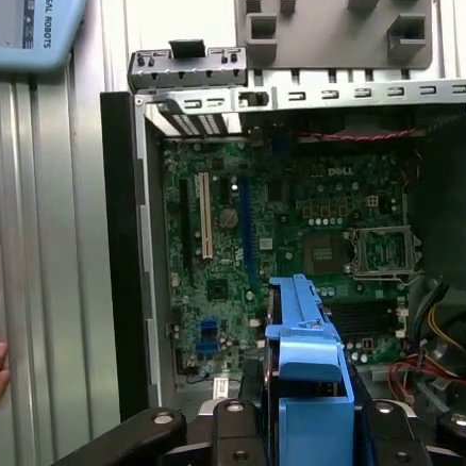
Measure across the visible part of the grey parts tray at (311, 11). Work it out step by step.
True size ≈ 21.0 cm
Edge pixels: (236, 12), (431, 12)
Apparent size = 431 − 236 = 195 px
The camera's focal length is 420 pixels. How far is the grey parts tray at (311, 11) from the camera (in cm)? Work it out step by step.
Depth = focal length × true size ÷ apparent size = 420 × 21.0 ÷ 195 = 45.2 cm
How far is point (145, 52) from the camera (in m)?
0.323
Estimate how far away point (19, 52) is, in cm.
40.6
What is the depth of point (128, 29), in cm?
44.5
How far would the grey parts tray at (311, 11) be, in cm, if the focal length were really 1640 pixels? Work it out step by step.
Depth = focal length × true size ÷ apparent size = 1640 × 21.0 ÷ 195 = 176.6 cm
